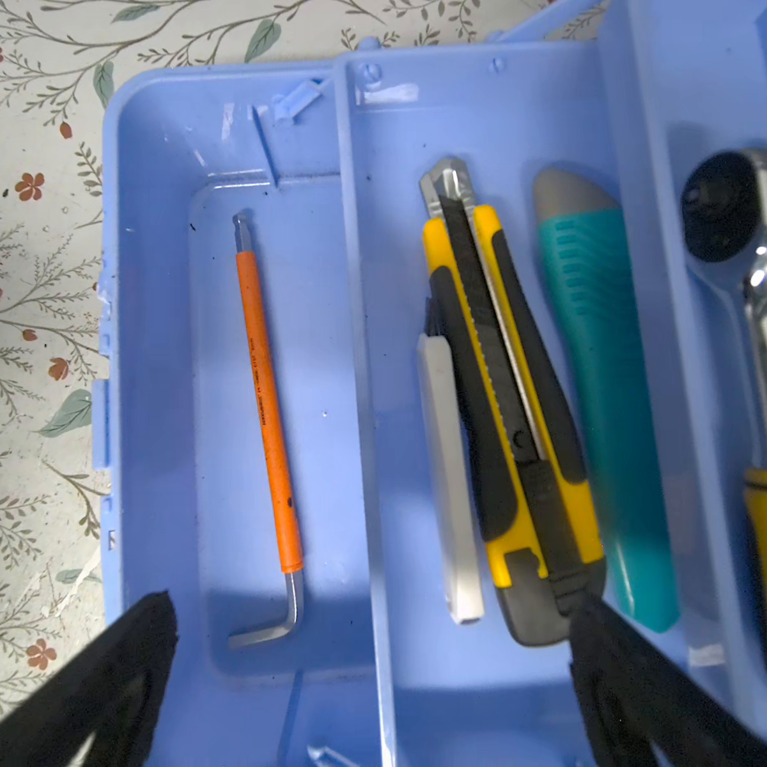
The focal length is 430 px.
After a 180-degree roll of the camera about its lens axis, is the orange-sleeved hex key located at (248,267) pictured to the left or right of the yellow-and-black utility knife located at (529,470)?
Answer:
right
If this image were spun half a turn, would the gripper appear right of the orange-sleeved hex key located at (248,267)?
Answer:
no
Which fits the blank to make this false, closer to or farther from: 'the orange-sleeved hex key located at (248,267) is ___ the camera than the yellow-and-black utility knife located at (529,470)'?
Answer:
closer to
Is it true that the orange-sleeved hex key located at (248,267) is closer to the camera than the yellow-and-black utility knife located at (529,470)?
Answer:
no
